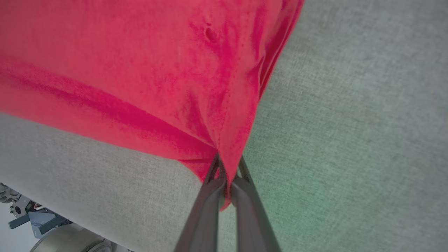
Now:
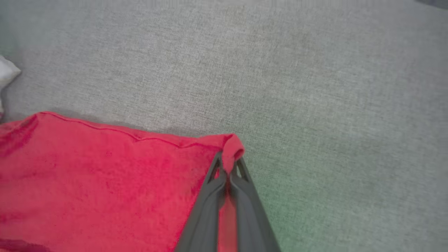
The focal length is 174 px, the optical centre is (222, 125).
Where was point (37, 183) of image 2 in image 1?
out of view
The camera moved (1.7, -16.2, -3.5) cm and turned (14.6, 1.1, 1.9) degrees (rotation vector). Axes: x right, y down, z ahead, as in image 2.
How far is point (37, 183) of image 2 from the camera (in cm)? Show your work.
Match in image 1: out of view, so can't triangulate
Depth by eye ≈ 13.4 cm
